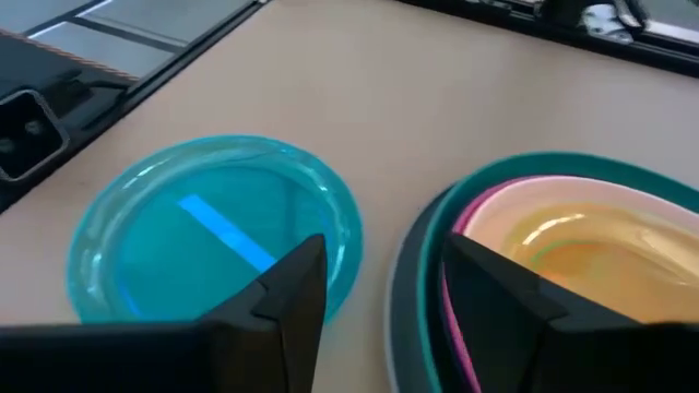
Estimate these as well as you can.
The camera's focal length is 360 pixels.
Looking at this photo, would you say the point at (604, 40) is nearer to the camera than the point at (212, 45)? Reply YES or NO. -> NO.
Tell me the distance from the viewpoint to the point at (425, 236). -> Estimated at 18.6cm.
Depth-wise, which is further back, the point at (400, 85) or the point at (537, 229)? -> The point at (400, 85) is further away.
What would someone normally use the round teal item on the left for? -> Serving or holding food
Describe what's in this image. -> A light-colored tabletop with a translucent teal plate on the left, a nested stack of colorful bowls or dishes on the right, and dark gripper fingers in the foreground.
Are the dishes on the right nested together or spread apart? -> Nested together
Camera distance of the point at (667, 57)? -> 43.9cm or so.
